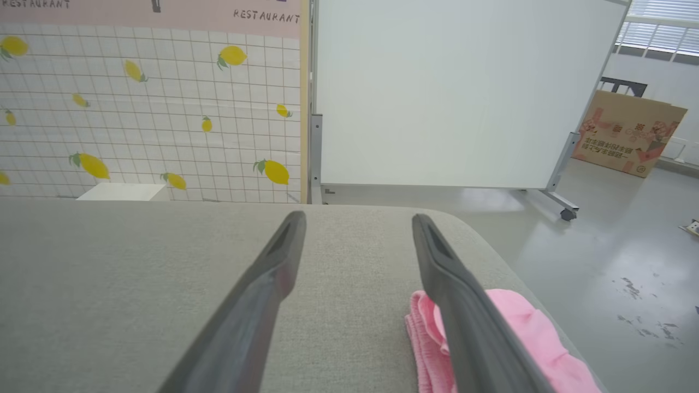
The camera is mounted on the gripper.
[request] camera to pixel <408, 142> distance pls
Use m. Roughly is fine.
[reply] around 1.06m
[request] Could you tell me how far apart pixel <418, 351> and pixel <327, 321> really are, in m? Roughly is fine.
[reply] around 0.09m
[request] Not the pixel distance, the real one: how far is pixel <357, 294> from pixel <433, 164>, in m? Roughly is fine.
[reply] around 0.92m
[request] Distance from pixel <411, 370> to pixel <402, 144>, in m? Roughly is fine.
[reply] around 0.91m
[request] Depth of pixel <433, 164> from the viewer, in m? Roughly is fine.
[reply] around 1.11m
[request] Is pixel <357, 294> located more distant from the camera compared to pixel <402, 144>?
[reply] no
